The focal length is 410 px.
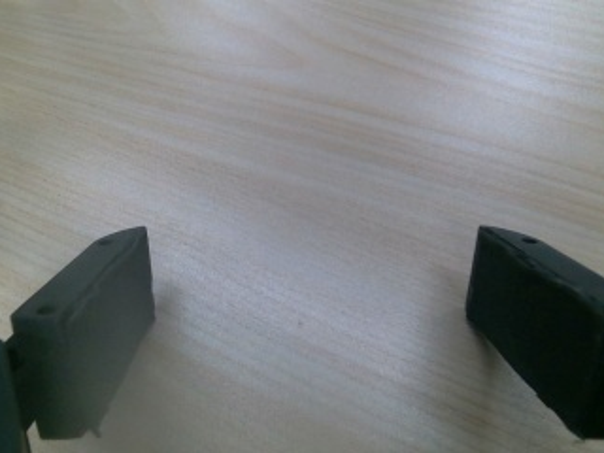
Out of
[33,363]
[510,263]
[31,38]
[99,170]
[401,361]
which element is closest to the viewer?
[33,363]

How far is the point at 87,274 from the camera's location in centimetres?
6.9

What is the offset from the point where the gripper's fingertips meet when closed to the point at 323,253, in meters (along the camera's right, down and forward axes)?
(0.005, 0.001, 0.004)

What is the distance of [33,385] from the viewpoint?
5.9 centimetres

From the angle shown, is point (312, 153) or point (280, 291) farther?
point (312, 153)

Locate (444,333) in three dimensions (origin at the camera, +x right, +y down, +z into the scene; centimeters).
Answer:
(3.7, 2.8, 10.9)

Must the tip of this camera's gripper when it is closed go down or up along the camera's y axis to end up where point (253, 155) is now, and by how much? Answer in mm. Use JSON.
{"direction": "up", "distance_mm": 29}

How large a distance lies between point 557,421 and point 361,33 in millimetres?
143

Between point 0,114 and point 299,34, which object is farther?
point 299,34

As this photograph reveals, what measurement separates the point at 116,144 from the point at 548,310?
0.412 feet

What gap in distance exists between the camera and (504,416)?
3.94 inches

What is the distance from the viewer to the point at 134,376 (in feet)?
0.32

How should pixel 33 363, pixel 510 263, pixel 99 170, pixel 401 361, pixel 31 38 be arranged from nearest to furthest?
pixel 33 363, pixel 510 263, pixel 401 361, pixel 99 170, pixel 31 38

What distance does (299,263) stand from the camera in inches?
4.54

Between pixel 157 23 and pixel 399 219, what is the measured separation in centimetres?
12.3

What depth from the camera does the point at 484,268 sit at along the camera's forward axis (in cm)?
8.9

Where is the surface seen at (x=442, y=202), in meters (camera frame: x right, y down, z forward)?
(0.042, -0.007, 0.128)

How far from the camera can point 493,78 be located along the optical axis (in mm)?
155

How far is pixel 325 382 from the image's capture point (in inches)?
3.97

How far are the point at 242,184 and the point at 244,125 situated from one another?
0.078 feet

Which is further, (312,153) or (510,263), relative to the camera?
(312,153)

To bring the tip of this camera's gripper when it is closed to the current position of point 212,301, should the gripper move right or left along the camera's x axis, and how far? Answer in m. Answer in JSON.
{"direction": "left", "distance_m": 0.025}

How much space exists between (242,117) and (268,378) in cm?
8.5

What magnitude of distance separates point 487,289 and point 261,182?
0.230ft

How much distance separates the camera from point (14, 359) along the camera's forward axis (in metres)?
0.06

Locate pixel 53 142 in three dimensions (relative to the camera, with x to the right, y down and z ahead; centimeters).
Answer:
(-8.2, -2.8, 13.0)

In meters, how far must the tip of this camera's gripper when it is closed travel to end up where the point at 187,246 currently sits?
0.03
